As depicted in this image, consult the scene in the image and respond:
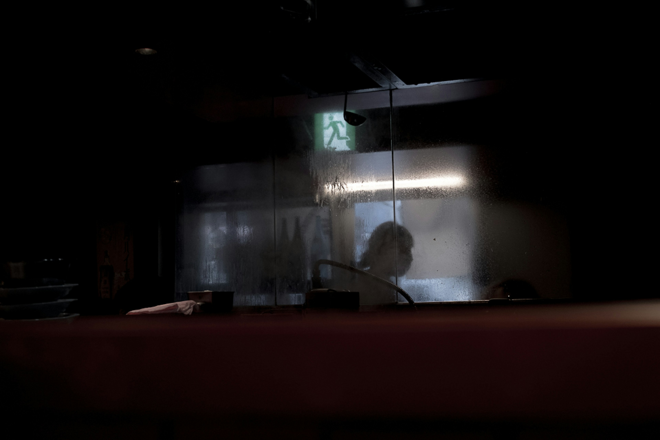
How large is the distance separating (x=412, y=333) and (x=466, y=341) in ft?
0.21

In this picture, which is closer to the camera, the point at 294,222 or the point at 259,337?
the point at 259,337

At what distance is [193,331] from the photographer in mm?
666

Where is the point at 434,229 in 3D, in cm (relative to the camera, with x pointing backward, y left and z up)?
(-289, -62, -5)

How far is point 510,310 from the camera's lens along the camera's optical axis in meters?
0.85

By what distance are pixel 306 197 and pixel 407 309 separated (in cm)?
214

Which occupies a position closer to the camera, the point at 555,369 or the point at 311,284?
the point at 555,369

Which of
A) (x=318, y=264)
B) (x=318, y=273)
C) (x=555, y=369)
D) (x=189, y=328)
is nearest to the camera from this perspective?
(x=555, y=369)

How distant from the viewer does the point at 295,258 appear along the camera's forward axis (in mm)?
3098

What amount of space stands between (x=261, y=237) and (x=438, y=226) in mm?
1134

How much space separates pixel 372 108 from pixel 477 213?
0.92m

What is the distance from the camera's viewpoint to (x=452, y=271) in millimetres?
2846

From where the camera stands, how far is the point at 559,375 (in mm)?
574

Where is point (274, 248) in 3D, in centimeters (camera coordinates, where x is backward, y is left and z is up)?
(-316, 36, -18)

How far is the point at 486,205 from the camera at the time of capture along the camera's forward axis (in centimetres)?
283

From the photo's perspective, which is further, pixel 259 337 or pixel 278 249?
pixel 278 249

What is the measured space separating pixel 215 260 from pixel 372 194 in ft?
3.68

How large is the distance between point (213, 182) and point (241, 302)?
0.82 metres

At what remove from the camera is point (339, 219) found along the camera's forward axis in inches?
120

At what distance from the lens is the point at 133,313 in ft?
5.07

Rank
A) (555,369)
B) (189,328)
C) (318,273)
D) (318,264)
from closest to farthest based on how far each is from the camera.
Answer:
1. (555,369)
2. (189,328)
3. (318,264)
4. (318,273)

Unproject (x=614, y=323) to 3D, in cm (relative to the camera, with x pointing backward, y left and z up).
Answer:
(-59, -34, -12)

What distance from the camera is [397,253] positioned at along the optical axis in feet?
9.67
